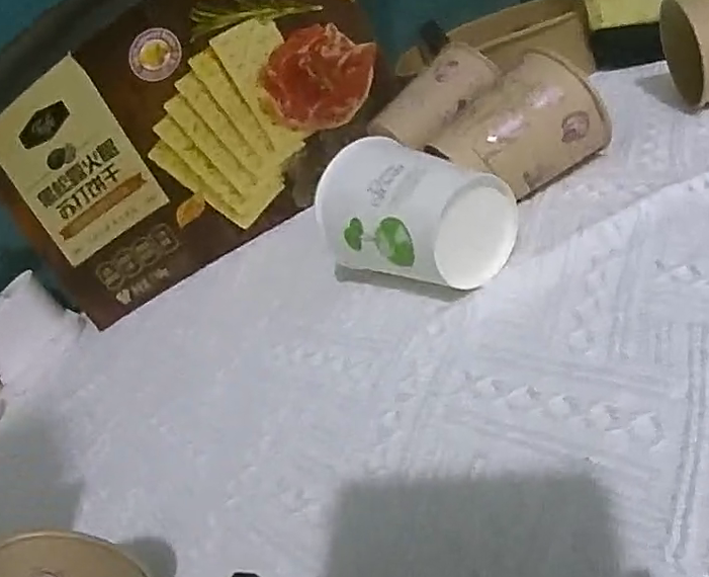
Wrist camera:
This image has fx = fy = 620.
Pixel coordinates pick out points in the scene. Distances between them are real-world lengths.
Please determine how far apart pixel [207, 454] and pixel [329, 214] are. 0.133 m
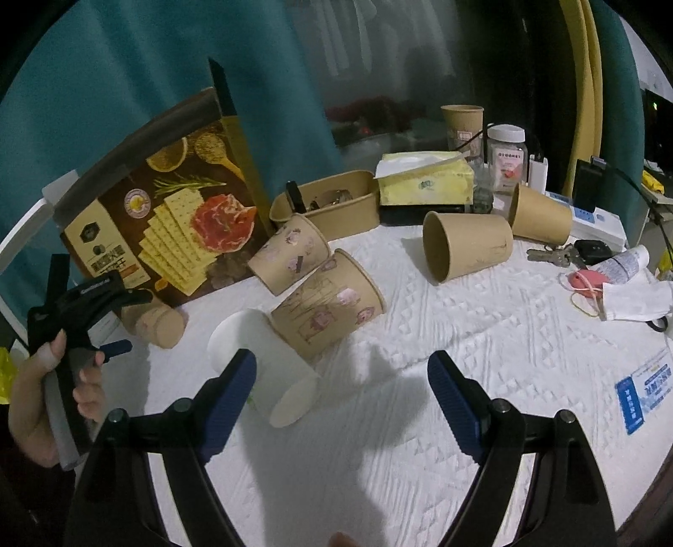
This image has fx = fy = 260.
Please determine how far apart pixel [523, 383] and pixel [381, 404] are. 0.120 m
